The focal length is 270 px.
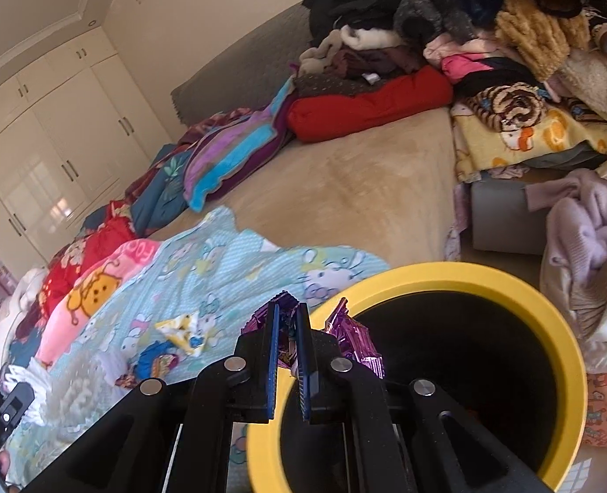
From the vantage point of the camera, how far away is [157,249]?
0.650m

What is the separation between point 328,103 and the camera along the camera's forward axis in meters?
0.697

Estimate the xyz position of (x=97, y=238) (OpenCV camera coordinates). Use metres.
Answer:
(-0.777, -0.029, 0.802)

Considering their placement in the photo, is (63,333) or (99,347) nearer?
(99,347)

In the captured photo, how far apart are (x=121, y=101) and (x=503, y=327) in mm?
3407

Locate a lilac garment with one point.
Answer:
[587, 219]

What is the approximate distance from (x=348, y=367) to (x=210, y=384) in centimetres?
4.1

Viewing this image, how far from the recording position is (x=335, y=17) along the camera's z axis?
70.8cm

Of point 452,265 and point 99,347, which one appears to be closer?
point 452,265

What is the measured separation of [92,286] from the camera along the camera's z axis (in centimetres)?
56.6

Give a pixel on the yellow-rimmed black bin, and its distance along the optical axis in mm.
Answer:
(442,277), 225 mm

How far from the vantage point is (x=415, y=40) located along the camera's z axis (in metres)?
0.529

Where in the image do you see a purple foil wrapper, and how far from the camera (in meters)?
[354,339], 0.124 meters

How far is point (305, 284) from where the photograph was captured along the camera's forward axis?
1.101ft

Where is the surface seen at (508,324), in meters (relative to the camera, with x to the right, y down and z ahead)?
(0.188, 0.070, 0.185)

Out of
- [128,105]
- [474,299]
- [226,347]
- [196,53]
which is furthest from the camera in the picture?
[128,105]

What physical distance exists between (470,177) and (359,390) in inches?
29.43

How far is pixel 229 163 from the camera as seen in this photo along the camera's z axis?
2.535 ft

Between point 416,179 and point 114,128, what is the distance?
3.040 meters

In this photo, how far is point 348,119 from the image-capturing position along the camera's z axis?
0.687 metres
